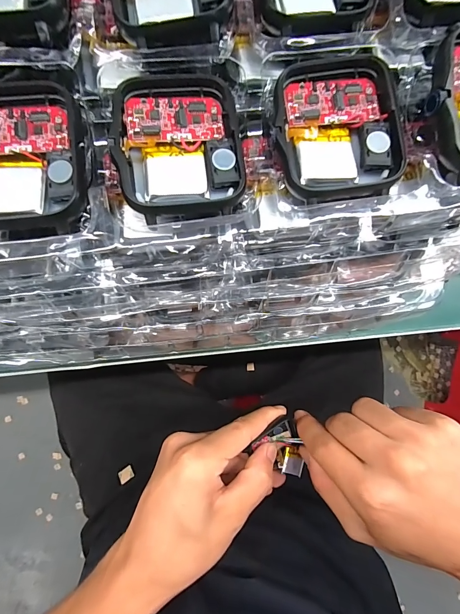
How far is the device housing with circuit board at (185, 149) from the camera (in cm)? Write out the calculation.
Edges: (176, 74), (176, 221)
Real size ≈ 4.5 cm
Apparent size = 221 - 74 = 147 px
Focal length ≈ 310 px
Distance from the camera = focal length × real size / apparent size = 310 × 4.5 / 147 = 9.5 cm
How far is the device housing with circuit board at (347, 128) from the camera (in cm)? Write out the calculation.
Edges: (338, 56), (338, 200)
Real size ≈ 4.5 cm
Apparent size = 200 - 56 = 144 px
Distance from the camera = focal length × real size / apparent size = 310 × 4.5 / 144 = 9.7 cm
